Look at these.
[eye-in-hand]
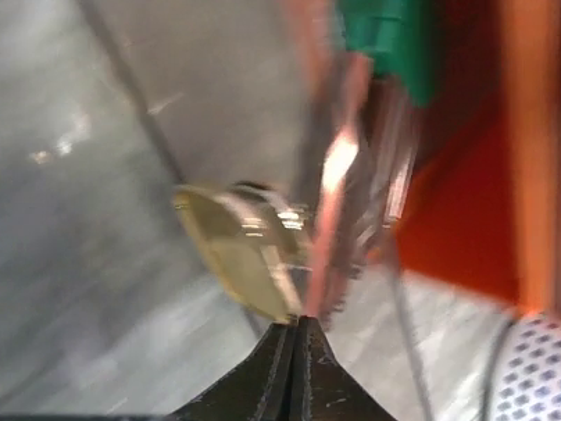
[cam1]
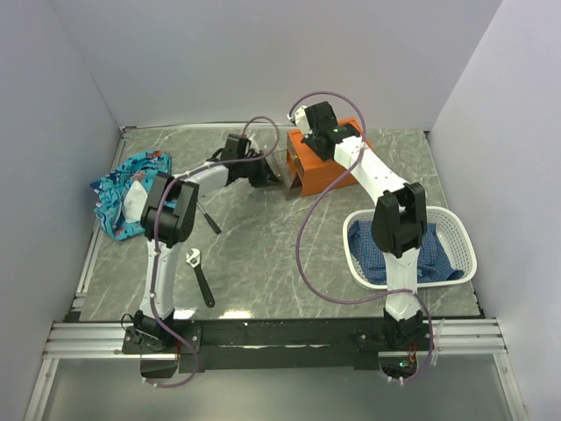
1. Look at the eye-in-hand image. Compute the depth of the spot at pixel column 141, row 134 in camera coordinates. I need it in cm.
14.7 cm
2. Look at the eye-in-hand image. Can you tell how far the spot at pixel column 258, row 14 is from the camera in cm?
16.7 cm
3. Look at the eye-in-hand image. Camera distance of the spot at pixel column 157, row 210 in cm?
15.5 cm
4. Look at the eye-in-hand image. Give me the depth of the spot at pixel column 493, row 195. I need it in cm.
22.6 cm
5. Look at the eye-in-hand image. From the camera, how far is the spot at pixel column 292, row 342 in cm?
11.8 cm
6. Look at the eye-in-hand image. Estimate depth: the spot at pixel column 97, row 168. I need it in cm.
14.0 cm
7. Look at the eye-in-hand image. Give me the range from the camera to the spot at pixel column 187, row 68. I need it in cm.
15.4 cm
